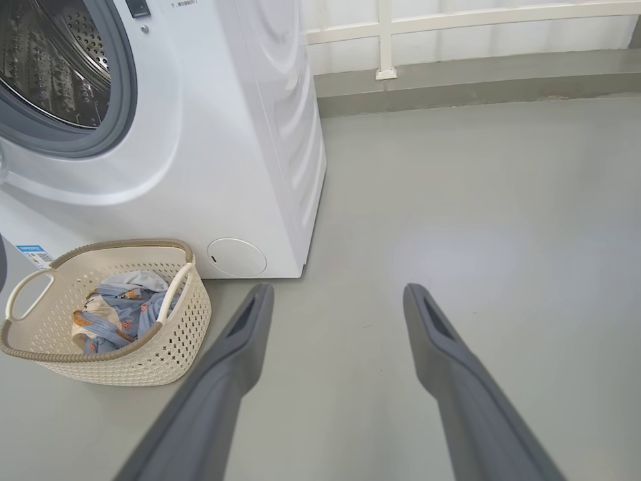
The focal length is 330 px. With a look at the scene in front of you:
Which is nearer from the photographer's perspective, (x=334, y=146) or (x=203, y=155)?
(x=203, y=155)

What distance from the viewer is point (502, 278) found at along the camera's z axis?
0.548 meters

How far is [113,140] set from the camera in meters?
0.462

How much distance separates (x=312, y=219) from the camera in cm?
70.9

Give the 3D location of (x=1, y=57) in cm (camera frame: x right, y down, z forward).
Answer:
(-50.5, -29.0, 50.8)

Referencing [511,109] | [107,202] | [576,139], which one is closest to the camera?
[107,202]

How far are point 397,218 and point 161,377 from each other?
20.18 inches

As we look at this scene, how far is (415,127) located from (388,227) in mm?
460

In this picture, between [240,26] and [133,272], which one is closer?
[240,26]

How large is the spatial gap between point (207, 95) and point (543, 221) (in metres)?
0.624

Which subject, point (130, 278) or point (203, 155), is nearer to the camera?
point (203, 155)

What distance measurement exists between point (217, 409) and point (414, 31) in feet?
4.107

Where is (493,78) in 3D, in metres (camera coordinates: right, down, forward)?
(0.536, -0.500, 1.003)

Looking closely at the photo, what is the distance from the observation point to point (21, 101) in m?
0.506

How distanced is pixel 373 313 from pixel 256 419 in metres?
0.232

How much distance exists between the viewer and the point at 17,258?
82.2 centimetres

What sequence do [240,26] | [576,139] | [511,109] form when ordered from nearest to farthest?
[240,26] < [576,139] < [511,109]

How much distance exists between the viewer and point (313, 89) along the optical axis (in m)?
0.713

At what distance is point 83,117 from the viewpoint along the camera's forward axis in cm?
52.9

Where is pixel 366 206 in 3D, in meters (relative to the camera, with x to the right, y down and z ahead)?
(0.105, -0.077, 0.754)

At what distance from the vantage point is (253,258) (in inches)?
22.67

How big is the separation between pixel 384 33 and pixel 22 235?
1.094 m

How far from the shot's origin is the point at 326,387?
18.38 inches
